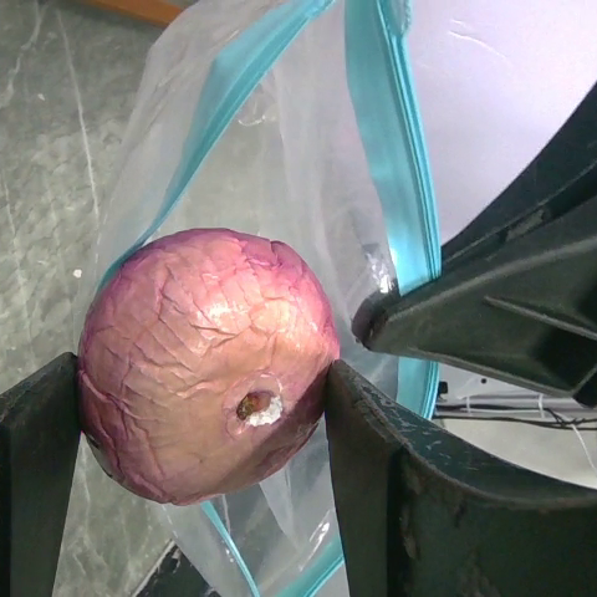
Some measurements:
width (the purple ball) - 6.2 cm
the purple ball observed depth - 12.1 cm
